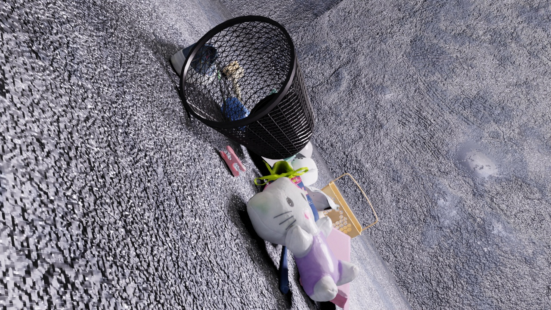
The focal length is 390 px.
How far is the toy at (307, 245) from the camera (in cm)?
64.9
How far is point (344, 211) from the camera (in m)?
1.192
